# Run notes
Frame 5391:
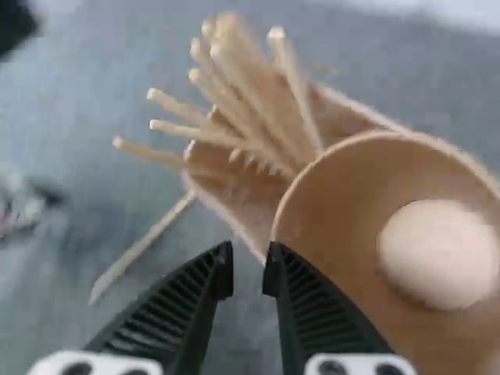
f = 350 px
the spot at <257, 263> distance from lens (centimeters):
28.1
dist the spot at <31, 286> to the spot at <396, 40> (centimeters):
41.2
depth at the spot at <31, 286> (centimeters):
32.5
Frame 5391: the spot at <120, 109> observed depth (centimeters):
39.3
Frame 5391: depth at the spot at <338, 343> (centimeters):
8.2
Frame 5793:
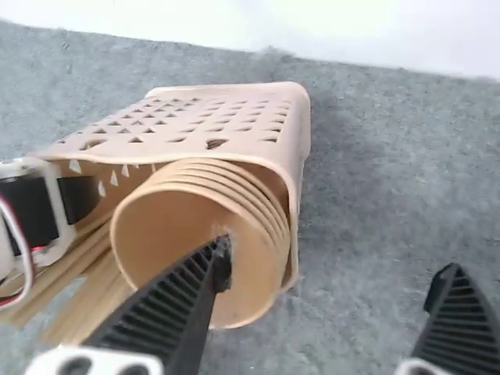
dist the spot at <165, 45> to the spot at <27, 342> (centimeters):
32.1
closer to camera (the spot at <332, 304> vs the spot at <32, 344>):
spot at <332, 304>
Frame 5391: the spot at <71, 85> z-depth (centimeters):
42.7
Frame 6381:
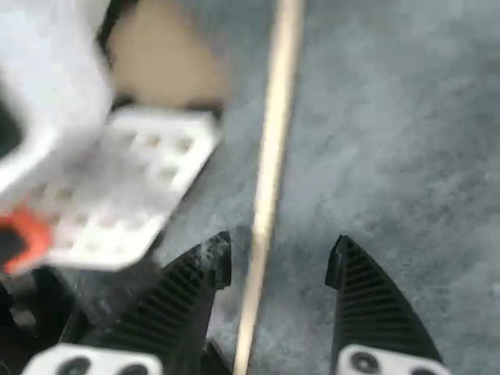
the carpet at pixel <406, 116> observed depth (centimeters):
11.6
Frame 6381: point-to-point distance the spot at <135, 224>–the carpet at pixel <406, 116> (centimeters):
9.8
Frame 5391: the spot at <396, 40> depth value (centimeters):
34.2
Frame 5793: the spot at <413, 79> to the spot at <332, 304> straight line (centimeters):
20.7
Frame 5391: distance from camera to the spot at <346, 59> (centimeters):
35.0
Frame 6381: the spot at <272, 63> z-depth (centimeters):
11.2
